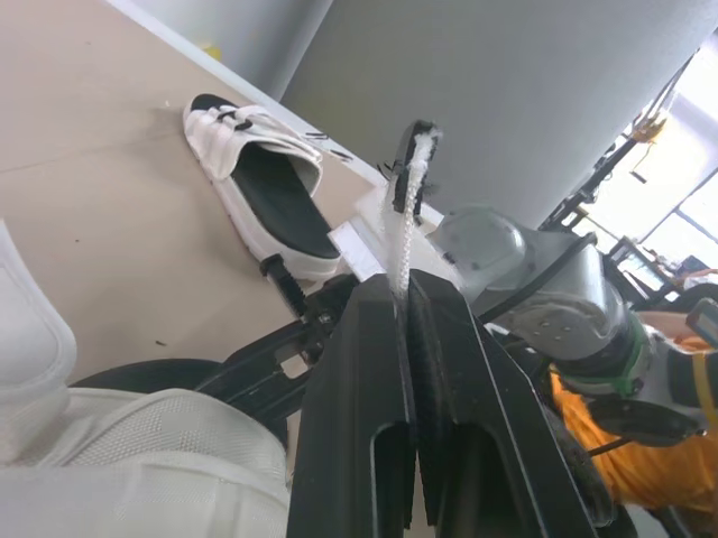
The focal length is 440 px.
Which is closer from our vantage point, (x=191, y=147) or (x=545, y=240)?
(x=545, y=240)

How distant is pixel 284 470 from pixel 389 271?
4.93 inches

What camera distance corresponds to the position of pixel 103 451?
0.140 meters

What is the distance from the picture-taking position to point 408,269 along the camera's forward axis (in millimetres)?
84

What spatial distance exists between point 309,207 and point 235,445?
271 millimetres

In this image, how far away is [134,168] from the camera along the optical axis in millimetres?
367

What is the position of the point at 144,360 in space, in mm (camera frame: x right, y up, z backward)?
(-113, -49, -230)

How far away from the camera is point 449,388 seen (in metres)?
0.060

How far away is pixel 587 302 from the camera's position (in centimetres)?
24.7

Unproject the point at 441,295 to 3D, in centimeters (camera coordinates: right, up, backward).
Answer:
(1.4, -0.5, -7.8)

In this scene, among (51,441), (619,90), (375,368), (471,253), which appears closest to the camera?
(375,368)

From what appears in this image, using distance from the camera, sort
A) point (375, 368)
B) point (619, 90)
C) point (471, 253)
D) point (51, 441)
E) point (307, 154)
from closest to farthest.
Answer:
point (375, 368), point (51, 441), point (471, 253), point (307, 154), point (619, 90)

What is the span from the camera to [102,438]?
14.2 cm

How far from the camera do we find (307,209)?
400 mm

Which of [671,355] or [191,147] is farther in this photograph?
[191,147]

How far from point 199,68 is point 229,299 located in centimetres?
50.8

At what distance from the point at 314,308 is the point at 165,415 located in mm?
73

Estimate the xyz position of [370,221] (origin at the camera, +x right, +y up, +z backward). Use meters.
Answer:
(0.004, 0.016, -0.156)

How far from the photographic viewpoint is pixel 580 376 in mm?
305

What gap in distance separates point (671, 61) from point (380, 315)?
1134 millimetres

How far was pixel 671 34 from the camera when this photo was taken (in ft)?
2.915

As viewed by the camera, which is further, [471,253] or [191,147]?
[191,147]

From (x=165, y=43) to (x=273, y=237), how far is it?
1.710ft
